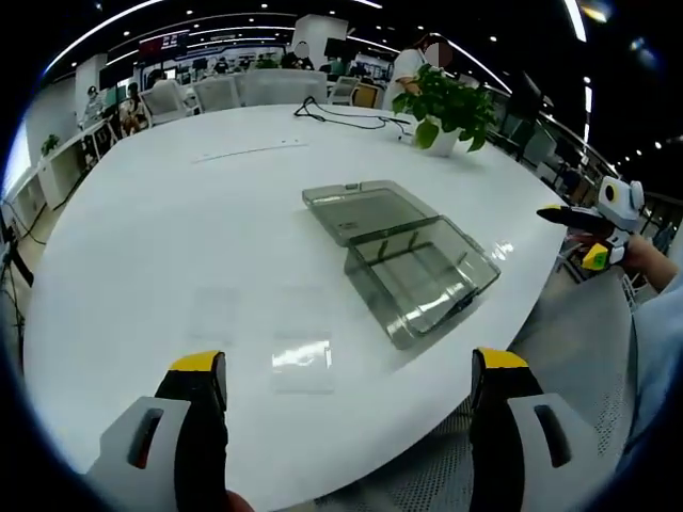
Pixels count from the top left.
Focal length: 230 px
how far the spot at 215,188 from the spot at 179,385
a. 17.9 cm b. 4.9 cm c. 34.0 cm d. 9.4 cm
c. 34.0 cm

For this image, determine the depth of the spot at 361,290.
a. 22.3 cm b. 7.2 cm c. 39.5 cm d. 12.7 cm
a. 22.3 cm

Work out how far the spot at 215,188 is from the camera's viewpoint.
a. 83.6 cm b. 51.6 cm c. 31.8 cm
c. 31.8 cm

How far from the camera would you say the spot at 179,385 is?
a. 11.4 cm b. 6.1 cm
b. 6.1 cm

